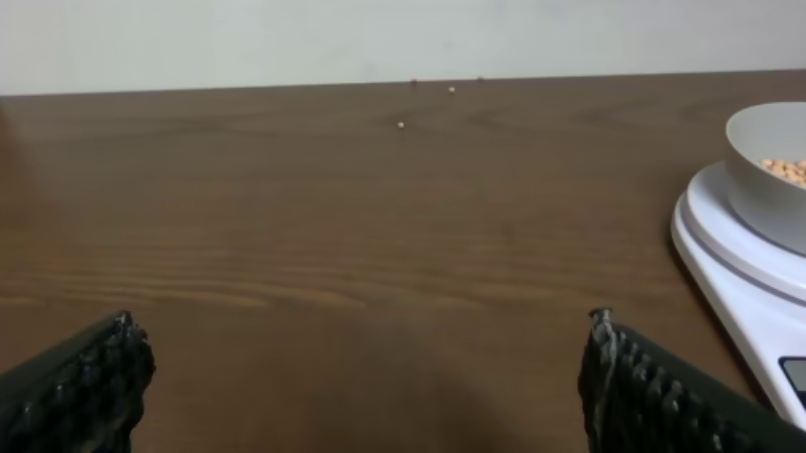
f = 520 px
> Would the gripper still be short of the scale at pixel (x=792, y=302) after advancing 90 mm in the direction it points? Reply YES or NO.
YES
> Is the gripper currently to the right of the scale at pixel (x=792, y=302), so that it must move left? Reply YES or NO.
NO
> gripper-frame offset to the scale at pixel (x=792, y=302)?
right: 220 mm / down: 108 mm / forward: 138 mm
